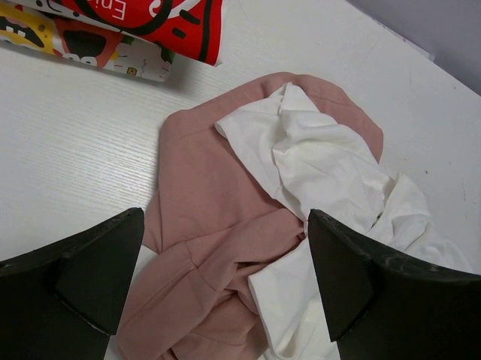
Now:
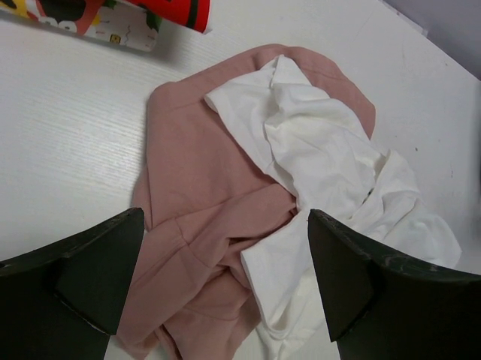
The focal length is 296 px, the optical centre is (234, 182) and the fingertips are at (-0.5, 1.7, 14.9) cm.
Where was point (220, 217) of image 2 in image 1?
[229, 241]
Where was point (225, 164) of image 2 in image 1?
[233, 189]
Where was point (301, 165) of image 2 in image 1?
[309, 189]
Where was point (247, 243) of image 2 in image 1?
[254, 268]
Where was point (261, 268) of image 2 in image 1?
[268, 292]
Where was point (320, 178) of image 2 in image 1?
[328, 203]
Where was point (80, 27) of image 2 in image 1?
[100, 61]
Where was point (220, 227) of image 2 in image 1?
[228, 251]
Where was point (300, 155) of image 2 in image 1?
[307, 180]
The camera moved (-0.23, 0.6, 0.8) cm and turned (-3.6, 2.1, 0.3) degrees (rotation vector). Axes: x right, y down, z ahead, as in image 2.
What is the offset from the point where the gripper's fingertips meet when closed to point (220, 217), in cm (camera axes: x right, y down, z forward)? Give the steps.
Match in image 1: (229, 241)
Lens distortion: small
Corrected for the turn = (229, 241) rotated by (3.6, -2.1, -0.3) degrees = (218, 222)
Disparity in y = 222 − 217 = 5 px, too small to triangulate
Estimated depth ≈ 26.5 cm
Right of the camera = (x − centre x) × depth ÷ focal length = (220 − 234) × 26.5 ÷ 296 = -1.3 cm
Down from the camera = (y − centre y) × depth ÷ focal length = (217 − 182) × 26.5 ÷ 296 = 3.1 cm
From the fingertips = (right, down, depth) − fingertips = (-1.3, 3.1, 26.5) − (-0.5, 1.7, 14.9) = (-0.8, 1.4, 11.6) cm
Would the fingertips close on that exact spot? no
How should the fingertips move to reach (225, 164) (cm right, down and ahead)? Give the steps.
Match in image 1: (233, 189)
Lens distortion: small
Corrected for the turn = (233, 189) rotated by (3.6, -2.1, -0.3) degrees = (222, 170)
Disparity in y = 170 − 164 = 6 px, too small to triangulate
Estimated depth ≈ 29.5 cm
Right of the camera = (x − centre x) × depth ÷ focal length = (225 − 234) × 29.5 ÷ 296 = -0.9 cm
Down from the camera = (y − centre y) × depth ÷ focal length = (164 − 182) × 29.5 ÷ 296 = -1.8 cm
From the fingertips = (right, down, depth) − fingertips = (-0.9, -1.8, 29.5) − (-0.5, 1.7, 14.9) = (-0.4, -3.5, 14.6) cm
Would the fingertips close on that exact spot? no
